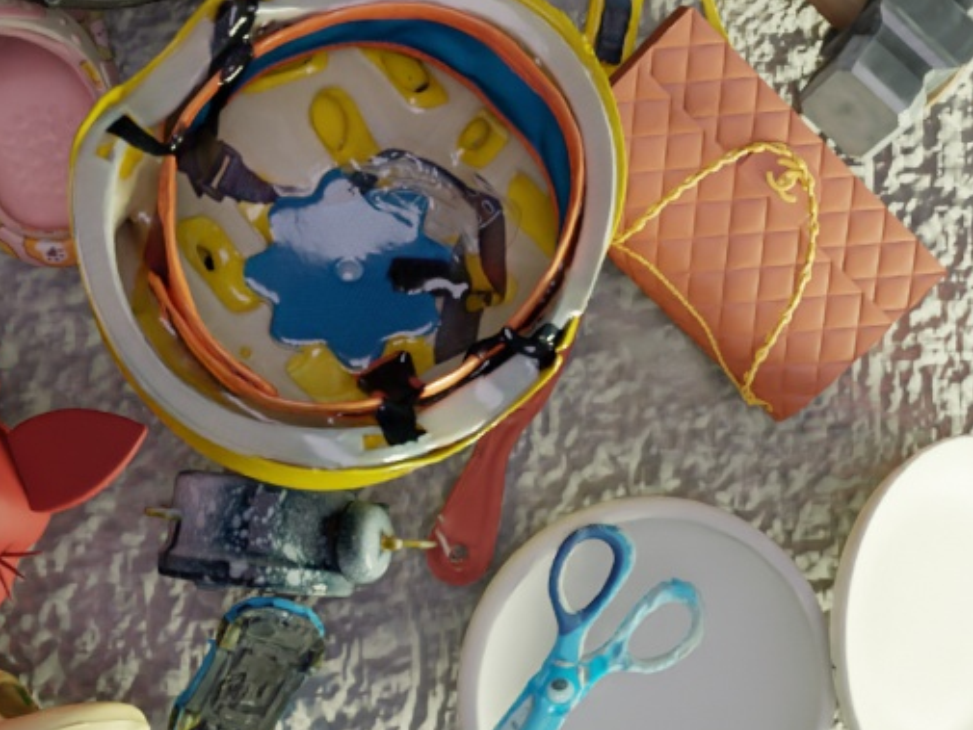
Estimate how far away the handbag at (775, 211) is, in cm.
82.2
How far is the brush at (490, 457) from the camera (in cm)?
83.4
